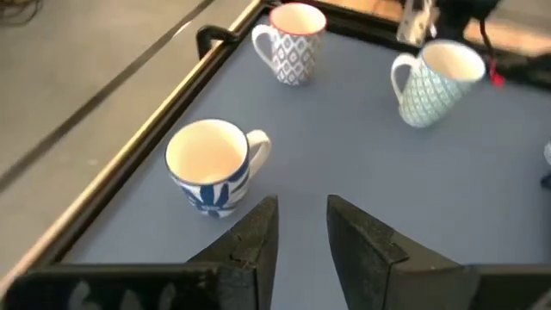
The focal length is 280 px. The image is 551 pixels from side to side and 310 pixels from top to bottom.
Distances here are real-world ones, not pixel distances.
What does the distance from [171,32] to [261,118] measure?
1.935 m

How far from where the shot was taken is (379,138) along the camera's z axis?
0.429m

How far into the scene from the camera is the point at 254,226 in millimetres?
77

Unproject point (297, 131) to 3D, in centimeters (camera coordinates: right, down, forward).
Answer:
(3.0, -4.0, 43.1)

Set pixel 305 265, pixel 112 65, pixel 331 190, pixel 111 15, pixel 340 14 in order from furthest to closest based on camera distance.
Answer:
1. pixel 111 15
2. pixel 112 65
3. pixel 340 14
4. pixel 331 190
5. pixel 305 265

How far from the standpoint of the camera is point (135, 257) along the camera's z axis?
0.322 m

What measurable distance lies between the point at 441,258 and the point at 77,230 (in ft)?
1.271

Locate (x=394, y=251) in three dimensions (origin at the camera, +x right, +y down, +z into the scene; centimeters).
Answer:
(2.7, 2.2, 6.4)

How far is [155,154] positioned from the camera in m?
0.399

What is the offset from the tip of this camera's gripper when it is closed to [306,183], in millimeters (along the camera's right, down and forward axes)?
(29, 17, 272)

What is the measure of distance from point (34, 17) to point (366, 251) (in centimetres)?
284.9

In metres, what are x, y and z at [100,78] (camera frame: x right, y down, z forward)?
(-1.112, -0.491, 1.728)

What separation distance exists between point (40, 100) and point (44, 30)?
2.320ft

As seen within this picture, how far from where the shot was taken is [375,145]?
1.379 ft

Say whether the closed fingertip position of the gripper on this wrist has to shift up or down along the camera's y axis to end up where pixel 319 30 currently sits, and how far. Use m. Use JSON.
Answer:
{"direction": "up", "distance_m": 0.203}

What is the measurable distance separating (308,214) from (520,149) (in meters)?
0.352

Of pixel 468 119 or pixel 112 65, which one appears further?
pixel 112 65

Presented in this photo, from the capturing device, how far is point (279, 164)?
1.302 feet

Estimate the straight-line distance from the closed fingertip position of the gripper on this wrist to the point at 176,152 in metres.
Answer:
0.207

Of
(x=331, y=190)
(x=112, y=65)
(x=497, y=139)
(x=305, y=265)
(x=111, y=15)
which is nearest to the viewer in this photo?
(x=305, y=265)

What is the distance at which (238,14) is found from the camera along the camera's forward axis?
2161mm

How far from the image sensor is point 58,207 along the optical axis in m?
1.261

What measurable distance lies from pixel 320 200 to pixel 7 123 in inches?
75.75

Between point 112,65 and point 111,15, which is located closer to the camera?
point 112,65

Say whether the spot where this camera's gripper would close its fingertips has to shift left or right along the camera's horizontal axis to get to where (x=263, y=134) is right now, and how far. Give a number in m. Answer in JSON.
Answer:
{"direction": "left", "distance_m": 0.027}

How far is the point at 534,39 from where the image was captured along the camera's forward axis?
1.872 feet

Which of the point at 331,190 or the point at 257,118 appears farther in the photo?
the point at 257,118
